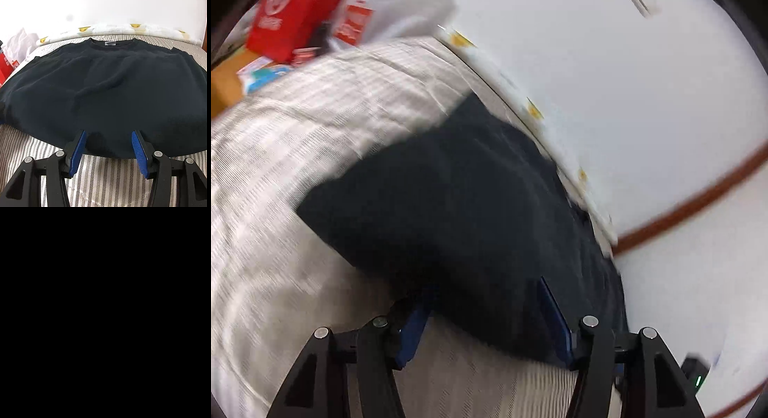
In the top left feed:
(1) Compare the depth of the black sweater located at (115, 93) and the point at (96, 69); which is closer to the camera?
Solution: The black sweater located at (115, 93).
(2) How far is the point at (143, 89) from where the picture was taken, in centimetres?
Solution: 17.7 centimetres.
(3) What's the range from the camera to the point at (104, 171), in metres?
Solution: 0.126 metres.
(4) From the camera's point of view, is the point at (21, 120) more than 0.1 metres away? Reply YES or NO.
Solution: YES.
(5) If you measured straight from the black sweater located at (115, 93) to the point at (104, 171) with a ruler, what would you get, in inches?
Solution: 4.7 inches.
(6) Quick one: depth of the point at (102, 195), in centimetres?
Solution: 10.5 centimetres.
